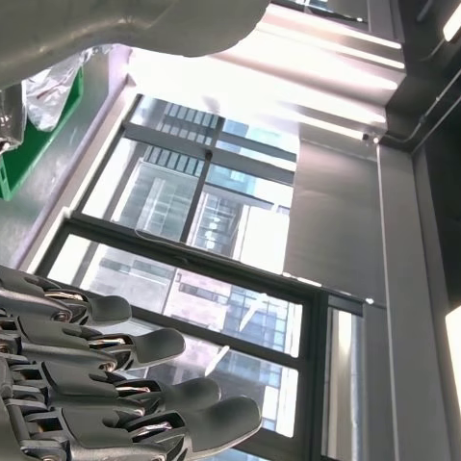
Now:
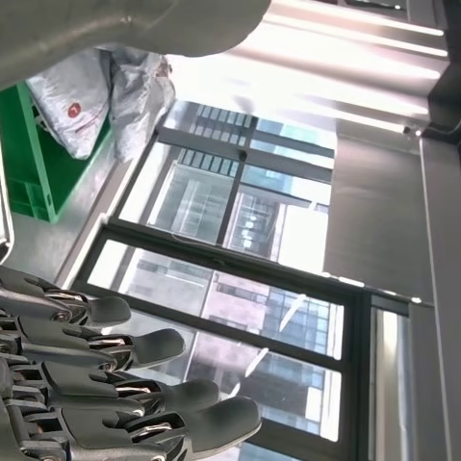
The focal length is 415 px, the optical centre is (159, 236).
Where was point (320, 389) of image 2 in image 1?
[276, 387]
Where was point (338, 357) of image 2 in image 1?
[295, 356]
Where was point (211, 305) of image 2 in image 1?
[172, 304]
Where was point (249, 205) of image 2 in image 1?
[213, 206]
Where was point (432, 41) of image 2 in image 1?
[391, 54]
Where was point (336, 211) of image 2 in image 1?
[297, 213]
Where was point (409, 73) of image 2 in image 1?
[370, 83]
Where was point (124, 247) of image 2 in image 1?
[87, 243]
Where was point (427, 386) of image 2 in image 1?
[378, 383]
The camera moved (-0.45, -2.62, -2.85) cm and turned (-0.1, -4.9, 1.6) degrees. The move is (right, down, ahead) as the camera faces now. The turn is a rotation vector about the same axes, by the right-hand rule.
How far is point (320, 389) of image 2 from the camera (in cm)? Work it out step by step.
Same point in image 1: (276, 387)
Lens distortion: small
With the camera's turn undone = (276, 387) rotated by (0.1, 4.9, -1.6) degrees = (320, 387)
Disparity in y = 387 − 389 = -2 px, too small to triangulate
Estimated depth ≈ 263.8 cm
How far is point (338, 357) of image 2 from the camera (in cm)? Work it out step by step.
Same point in image 1: (295, 356)
Lens distortion: small
With the camera's turn undone = (295, 356) rotated by (0.1, 4.9, -1.6) degrees = (339, 355)
Disparity in y = 355 − 357 = -2 px, too small to triangulate
Estimated depth ≈ 272.0 cm
